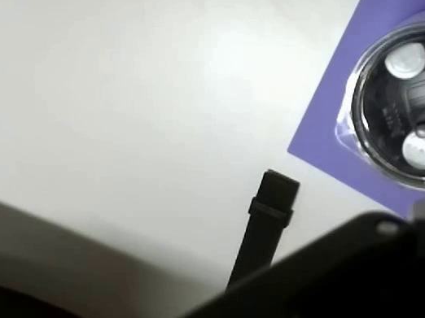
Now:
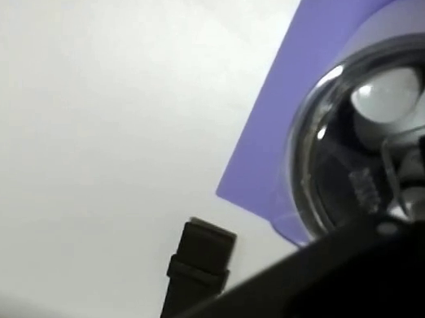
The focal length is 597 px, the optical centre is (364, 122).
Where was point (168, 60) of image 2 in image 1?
[260, 55]
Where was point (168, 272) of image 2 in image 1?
[249, 210]
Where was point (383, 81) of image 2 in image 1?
[404, 52]
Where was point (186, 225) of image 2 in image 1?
[264, 175]
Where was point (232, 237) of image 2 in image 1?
[297, 184]
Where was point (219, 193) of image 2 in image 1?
[289, 150]
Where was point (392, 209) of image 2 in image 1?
[410, 134]
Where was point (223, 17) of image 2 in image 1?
[299, 25]
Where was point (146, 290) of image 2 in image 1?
[232, 225]
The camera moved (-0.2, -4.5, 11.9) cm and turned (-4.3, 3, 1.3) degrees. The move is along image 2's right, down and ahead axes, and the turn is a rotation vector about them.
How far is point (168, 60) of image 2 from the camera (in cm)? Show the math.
Same point in image 1: (260, 55)
Lens distortion: small
Corrected for the turn = (260, 55) rotated by (4.3, -3, -1.3) degrees = (224, 11)
Parallax in x = 224 − 168 = 56 px
Pixels from centre = 224 − 364 = -140 px
Depth = (focal length × move right − pixels from centre × move ahead) ÷ parallax = (597 × (-0.2) − (-140) × 11.9) ÷ 56 = (-119.4 − (-1666)) ÷ 56 = 1546.6 ÷ 56 = 27.6 cm
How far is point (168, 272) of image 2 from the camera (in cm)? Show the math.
Same point in image 1: (249, 210)
Lens distortion: small
Corrected for the turn = (249, 210) rotated by (4.3, -3, -1.3) degrees = (219, 168)
Parallax in y = 168 − 272 = -104 px
Pixels from centre = 168 − 122 = 46 px
Depth = (focal length × move down − pixels from centre × move ahead) ÷ parallax = (597 × (-4.5) − 46 × 11.9) ÷ (-104) = (-2686.5 − 547.4) ÷ (-104) = -3233.9 ÷ (-104) = 31.1 cm
